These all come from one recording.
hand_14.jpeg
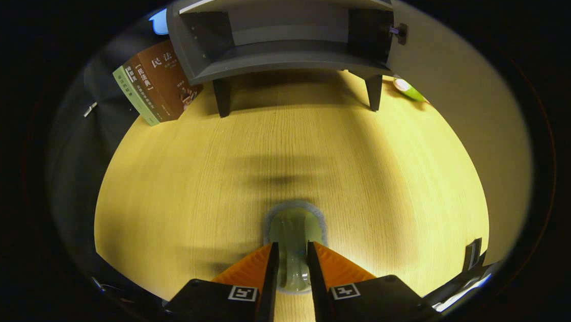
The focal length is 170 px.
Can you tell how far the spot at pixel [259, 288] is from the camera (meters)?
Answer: 0.068 meters
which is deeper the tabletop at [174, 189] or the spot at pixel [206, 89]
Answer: the spot at pixel [206, 89]
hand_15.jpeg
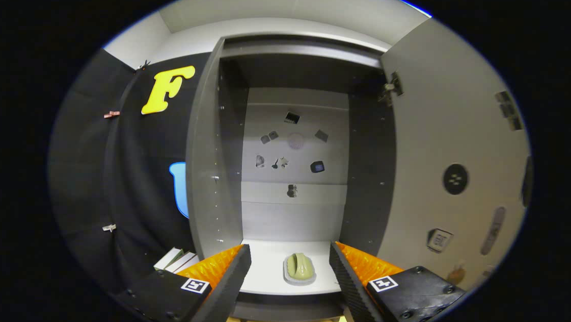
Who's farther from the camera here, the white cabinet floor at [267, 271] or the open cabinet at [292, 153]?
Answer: the open cabinet
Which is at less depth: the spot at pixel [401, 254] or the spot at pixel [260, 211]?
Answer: the spot at pixel [401, 254]
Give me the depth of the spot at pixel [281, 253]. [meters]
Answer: 0.423 meters
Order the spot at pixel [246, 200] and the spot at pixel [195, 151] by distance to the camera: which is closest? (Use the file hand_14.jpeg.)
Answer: the spot at pixel [246, 200]
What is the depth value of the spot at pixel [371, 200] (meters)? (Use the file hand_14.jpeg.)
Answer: 0.189 meters
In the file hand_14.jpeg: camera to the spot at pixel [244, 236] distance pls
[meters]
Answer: 0.178 meters
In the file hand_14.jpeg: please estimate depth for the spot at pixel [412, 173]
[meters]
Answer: 0.204 meters
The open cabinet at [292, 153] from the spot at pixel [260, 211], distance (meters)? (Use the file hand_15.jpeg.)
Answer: 0.239 meters
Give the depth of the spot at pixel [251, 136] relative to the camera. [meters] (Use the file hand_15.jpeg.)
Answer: 0.523 meters
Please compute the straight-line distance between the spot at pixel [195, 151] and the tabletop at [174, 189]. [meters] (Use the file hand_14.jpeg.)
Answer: 0.087 meters
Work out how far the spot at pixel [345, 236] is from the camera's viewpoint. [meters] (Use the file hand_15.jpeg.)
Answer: 0.466 meters
